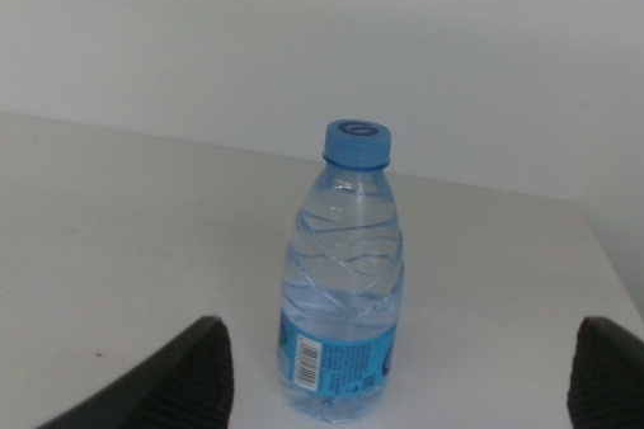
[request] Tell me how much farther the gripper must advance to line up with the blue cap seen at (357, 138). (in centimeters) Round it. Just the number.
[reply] 16
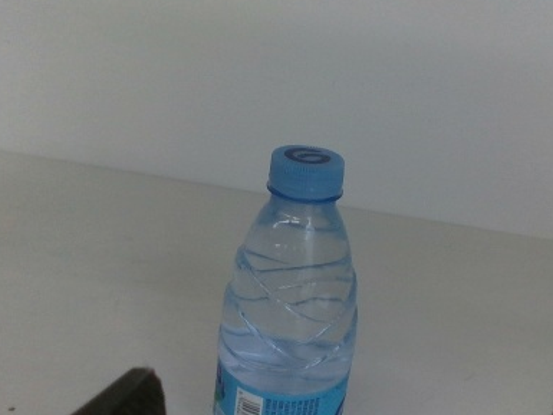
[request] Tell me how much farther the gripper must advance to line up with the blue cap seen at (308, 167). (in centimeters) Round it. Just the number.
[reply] 16
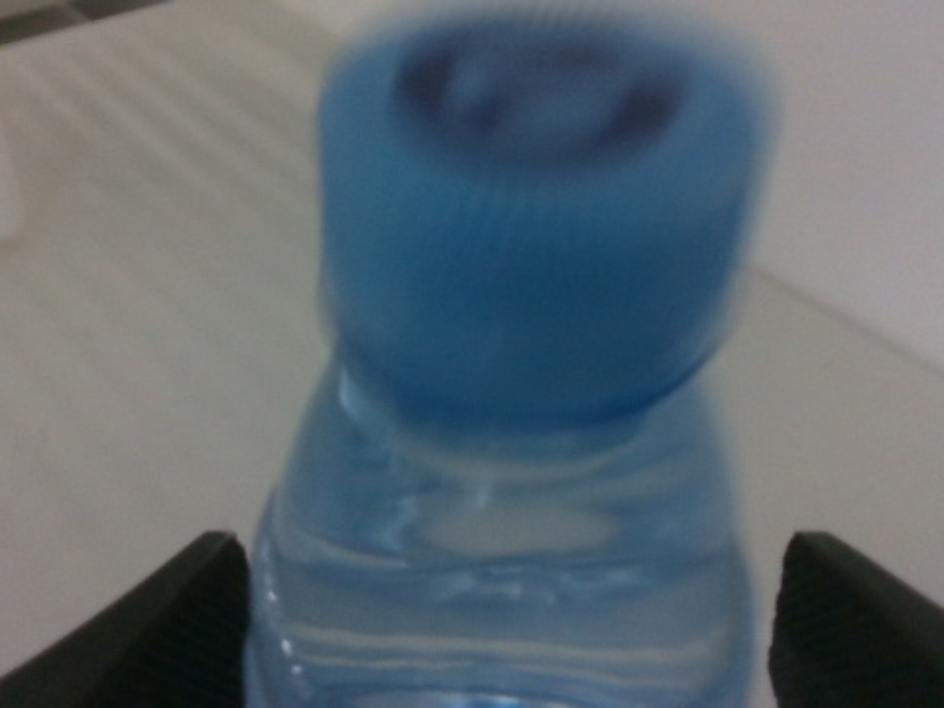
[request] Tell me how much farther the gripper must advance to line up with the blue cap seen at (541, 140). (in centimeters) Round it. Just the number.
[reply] 27
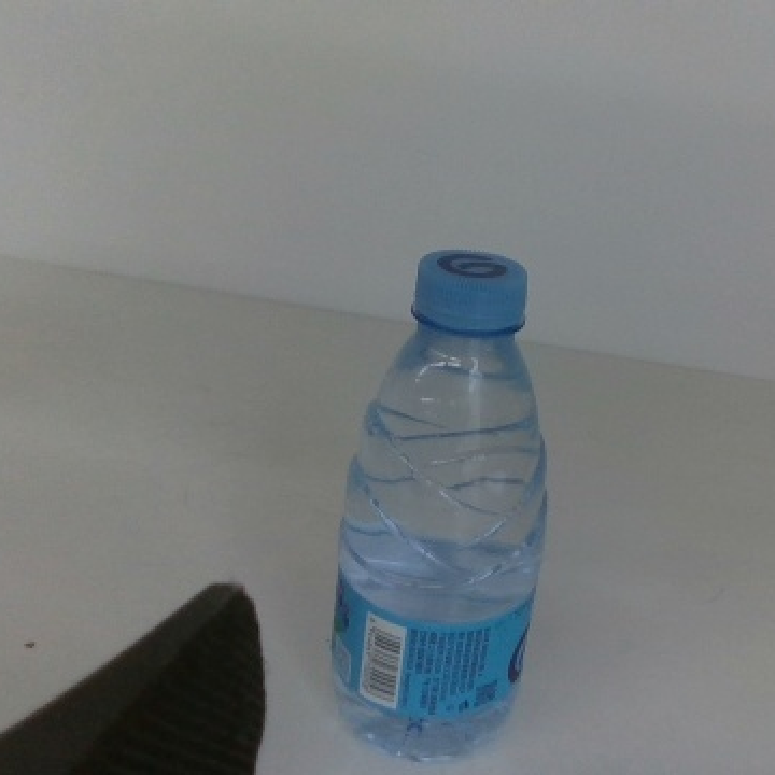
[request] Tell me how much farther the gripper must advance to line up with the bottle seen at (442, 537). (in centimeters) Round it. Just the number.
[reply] 15
